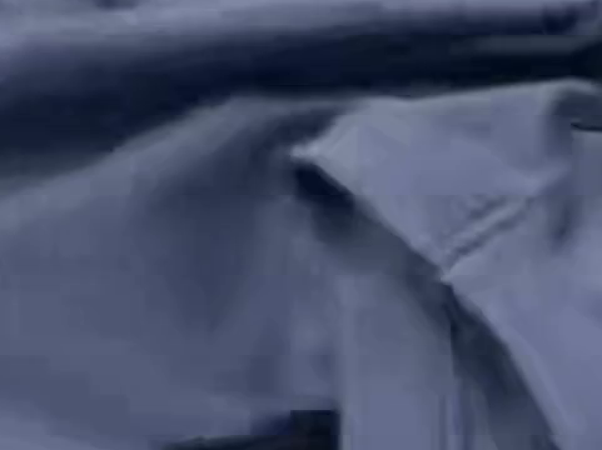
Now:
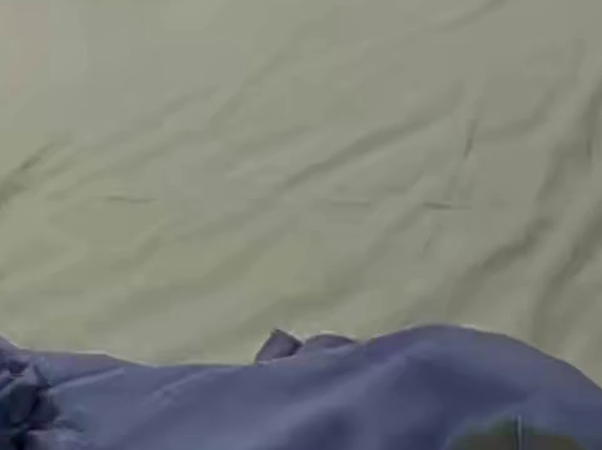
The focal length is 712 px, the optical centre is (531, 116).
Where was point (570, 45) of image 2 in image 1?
out of view
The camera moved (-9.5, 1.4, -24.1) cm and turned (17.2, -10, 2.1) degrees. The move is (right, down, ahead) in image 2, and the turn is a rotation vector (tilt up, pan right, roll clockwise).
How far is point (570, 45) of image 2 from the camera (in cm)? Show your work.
Match in image 1: out of view, so can't triangulate
Depth ~ 52.1 cm
